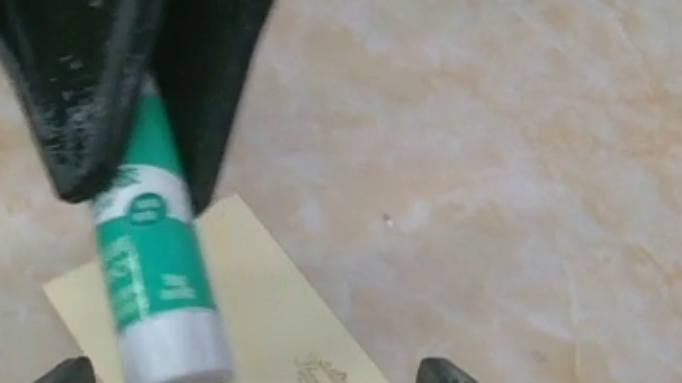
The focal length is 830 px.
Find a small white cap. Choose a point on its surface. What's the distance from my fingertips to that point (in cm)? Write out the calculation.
Where the fingertips would meet: pixel (258, 378), depth ≈ 14.9 cm
Small white cap: pixel (175, 343), depth ≈ 14.0 cm
Forward = object depth - fingertip depth = 14.0 - 14.9 = -0.9 cm
Right of the fingertips ≈ -1.4 cm
Down from the fingertips ≈ -0.7 cm
Straight-line distance = sqrt(forward^2 + right^2 + down^2) = sqrt((-0.9)^2 + (-1.4)^2 + (-0.7)^2) = 1.8 cm
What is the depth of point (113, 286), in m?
0.147
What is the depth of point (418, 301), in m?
0.409
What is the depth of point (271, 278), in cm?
40.2
